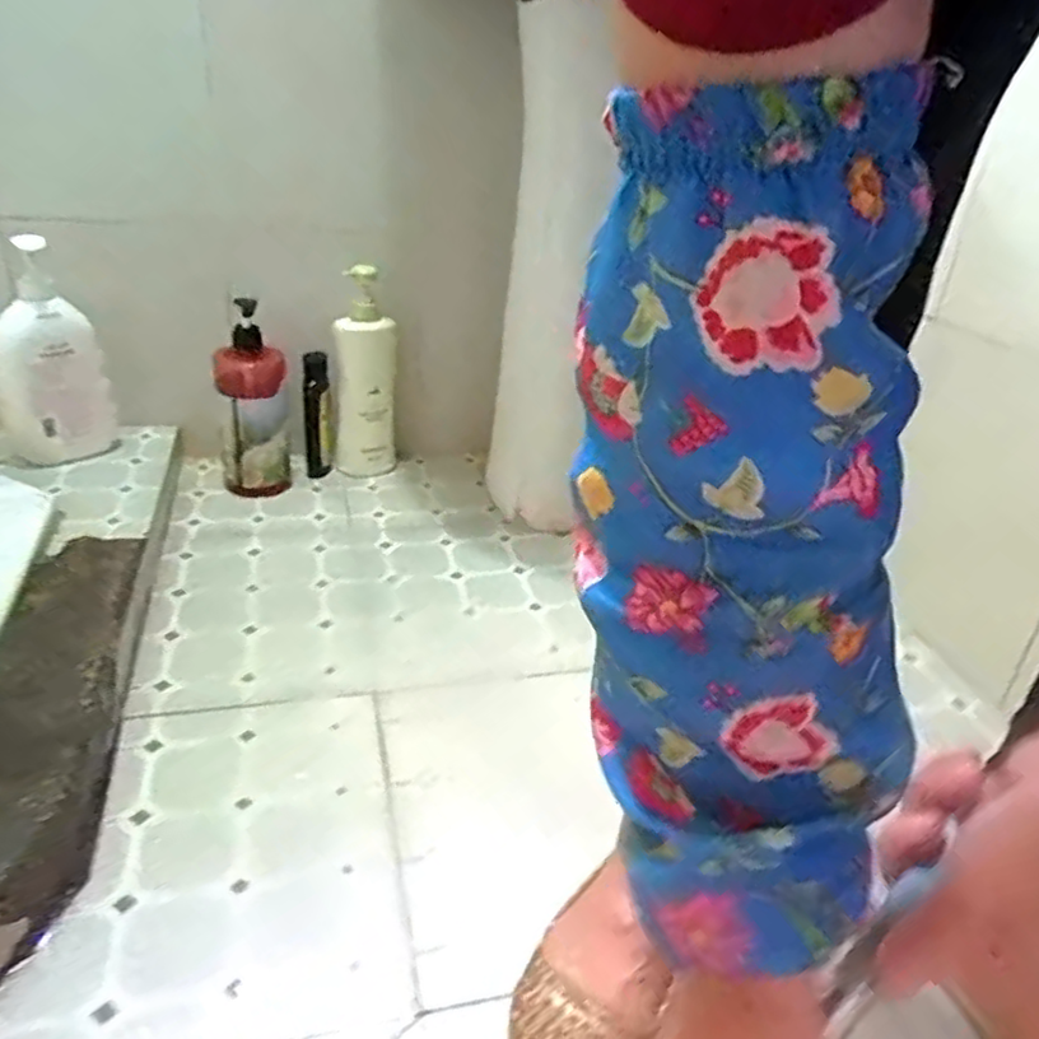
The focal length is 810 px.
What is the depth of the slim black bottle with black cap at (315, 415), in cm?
104.7
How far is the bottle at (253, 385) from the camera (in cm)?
100.7
